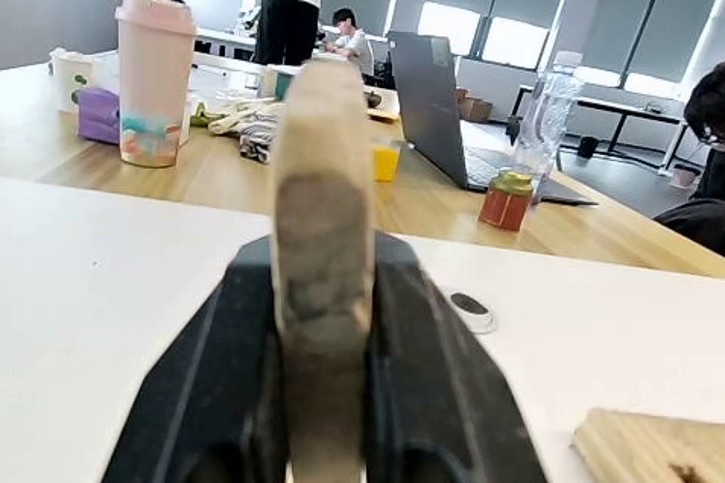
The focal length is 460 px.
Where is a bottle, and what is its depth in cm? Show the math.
Position in the image: (555, 93)
Edges: (525, 115), (564, 130)
Span in the image = sqrt((564 - 525)**2 + (130 - 115)**2) = 42 px
True span ~ 5.6 cm
Distance from the camera = focal length * true span / span in the image = 460 * 5.6 / 42 = 61.3 cm
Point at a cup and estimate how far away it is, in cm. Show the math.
Position in the image: (157, 31)
Edges: (120, 79), (187, 79)
Span in the image = 187 - 120 = 67 px
True span ~ 7.2 cm
Distance from the camera = focal length * true span / span in the image = 460 * 7.2 / 67 = 49.4 cm
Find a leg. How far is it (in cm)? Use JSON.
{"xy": [724, 228], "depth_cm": 81.5}
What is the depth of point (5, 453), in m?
0.18
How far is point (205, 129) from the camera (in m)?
0.72
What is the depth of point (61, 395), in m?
0.21
